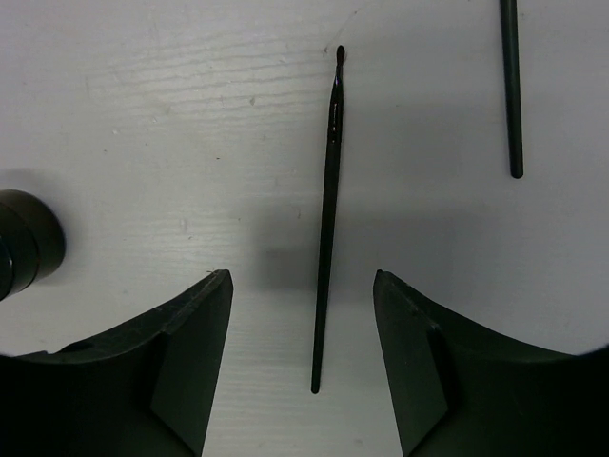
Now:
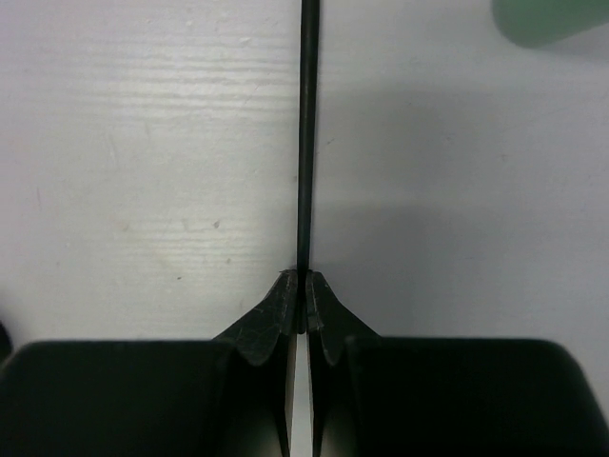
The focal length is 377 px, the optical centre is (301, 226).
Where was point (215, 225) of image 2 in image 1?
[251, 102]
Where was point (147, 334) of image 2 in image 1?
[188, 218]
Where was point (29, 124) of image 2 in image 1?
[79, 11]
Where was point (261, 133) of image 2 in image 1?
[292, 9]
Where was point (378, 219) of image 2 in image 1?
[402, 89]
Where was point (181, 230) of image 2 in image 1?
[219, 110]
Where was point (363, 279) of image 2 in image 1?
[389, 150]
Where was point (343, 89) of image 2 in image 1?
out of view
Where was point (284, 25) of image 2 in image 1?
out of view
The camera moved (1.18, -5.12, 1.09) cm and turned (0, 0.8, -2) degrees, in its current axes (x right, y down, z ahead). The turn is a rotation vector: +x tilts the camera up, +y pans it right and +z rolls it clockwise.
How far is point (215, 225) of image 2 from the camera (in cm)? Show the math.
Same point in image 1: (251, 102)
Lens distortion: small
With the camera's turn undone = (251, 102) rotated by (0, -0.8, 2) degrees = (250, 100)
Parallax in y = 100 - 225 = -125 px
Pixels from centre = 100 - 226 = -126 px
Depth = (focal length · move down - pixels from centre · move ahead) / parallax = (377 · (-5.12) - (-126) · 1.09) / (-125) = (-1930.24 - (-137.34)) / (-125) = -1792.9 / (-125) = 14.3 cm
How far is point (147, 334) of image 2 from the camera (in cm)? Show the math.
Same point in image 1: (188, 218)
Lens distortion: small
With the camera's turn undone = (188, 218) rotated by (0, -0.8, 2) degrees = (183, 214)
Parallax in y = 214 - 334 = -120 px
Pixels from centre = 214 - 226 = -12 px
Depth = (focal length · move down - pixels from centre · move ahead) / parallax = (377 · (-5.12) - (-12) · 1.09) / (-120) = (-1930.24 - (-13.08)) / (-120) = -1917.16 / (-120) = 16.0 cm
